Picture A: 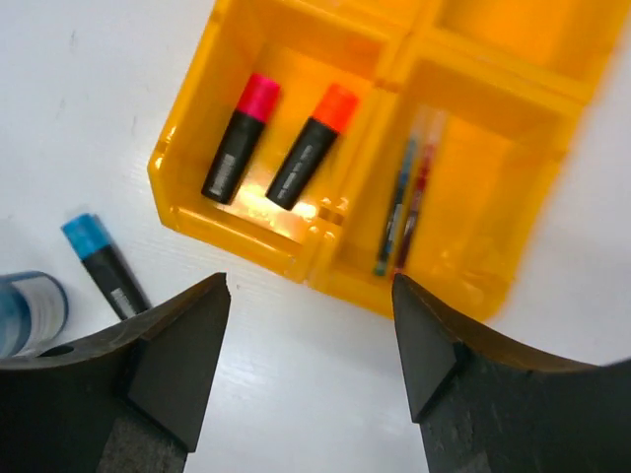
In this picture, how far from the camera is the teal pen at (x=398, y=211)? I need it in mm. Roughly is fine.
310 mm

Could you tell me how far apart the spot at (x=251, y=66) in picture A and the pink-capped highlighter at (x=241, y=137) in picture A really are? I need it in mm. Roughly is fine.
60 mm

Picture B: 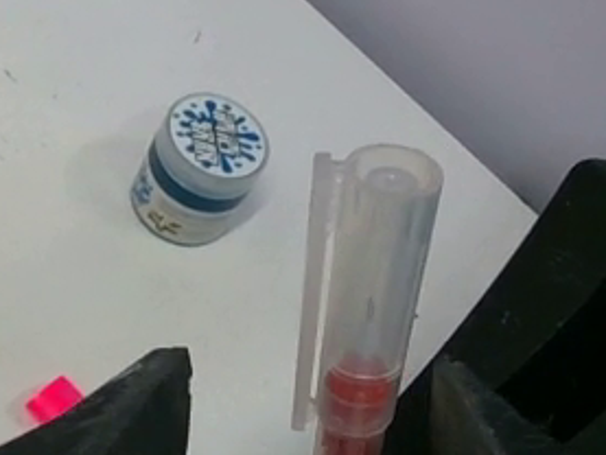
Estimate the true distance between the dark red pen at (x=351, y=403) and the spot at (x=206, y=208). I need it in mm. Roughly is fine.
395 mm

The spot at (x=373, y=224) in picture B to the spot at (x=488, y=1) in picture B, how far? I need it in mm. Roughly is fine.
621 mm

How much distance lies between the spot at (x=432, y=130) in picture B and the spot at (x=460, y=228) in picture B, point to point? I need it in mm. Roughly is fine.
97 mm

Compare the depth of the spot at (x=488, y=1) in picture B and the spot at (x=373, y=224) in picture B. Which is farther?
the spot at (x=488, y=1) in picture B

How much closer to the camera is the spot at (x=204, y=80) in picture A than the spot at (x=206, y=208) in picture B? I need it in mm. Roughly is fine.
254 mm

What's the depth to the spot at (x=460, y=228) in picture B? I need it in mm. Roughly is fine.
652 mm

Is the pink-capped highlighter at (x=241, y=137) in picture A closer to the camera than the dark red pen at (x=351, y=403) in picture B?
no

